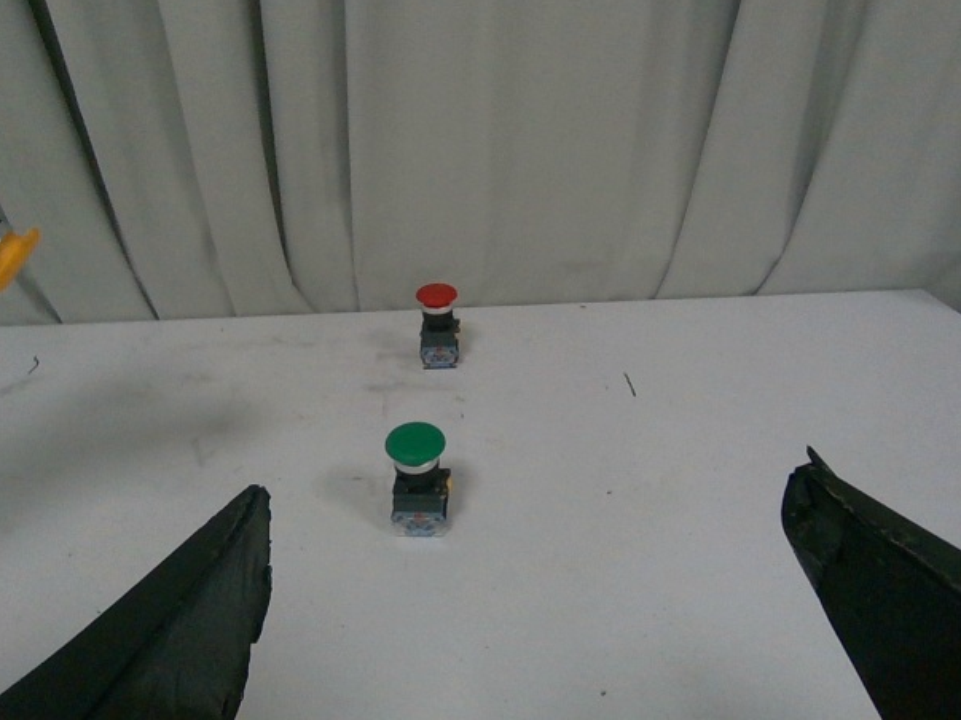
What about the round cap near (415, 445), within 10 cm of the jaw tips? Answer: No.
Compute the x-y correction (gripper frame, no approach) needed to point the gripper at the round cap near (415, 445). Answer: 3.3 cm left, 18.6 cm down.
